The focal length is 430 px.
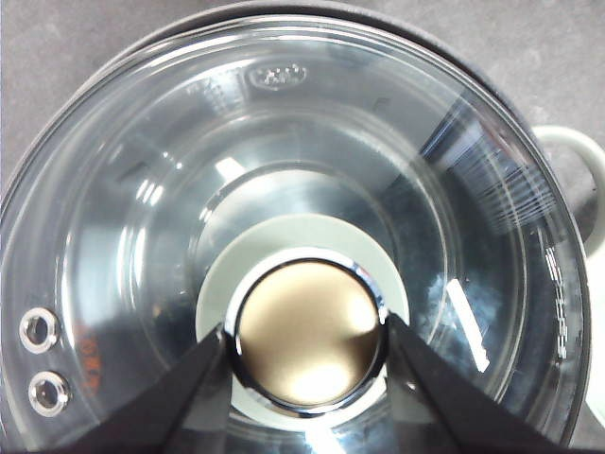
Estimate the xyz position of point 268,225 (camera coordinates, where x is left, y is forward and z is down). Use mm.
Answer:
(12, 115, 0)

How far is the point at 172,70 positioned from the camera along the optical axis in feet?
0.513

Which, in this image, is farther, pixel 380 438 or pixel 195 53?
pixel 195 53

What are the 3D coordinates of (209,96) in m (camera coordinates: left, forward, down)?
(0.042, 0.170, -0.051)

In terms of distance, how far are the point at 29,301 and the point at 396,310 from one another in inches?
5.30

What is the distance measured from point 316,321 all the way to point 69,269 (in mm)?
124

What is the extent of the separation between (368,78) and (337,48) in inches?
0.72

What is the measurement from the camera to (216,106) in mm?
175

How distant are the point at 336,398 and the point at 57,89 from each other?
0.321 meters

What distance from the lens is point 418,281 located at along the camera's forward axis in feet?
0.766

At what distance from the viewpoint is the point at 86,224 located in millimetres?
173

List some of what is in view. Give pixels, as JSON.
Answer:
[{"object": "glass lid", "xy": [143, 209]}]

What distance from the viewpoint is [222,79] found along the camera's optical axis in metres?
0.166

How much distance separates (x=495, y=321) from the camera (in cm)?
19.5

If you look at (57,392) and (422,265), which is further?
(422,265)

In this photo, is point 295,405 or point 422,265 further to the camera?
point 422,265

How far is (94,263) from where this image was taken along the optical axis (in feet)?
0.589

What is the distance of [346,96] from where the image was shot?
18.2 cm
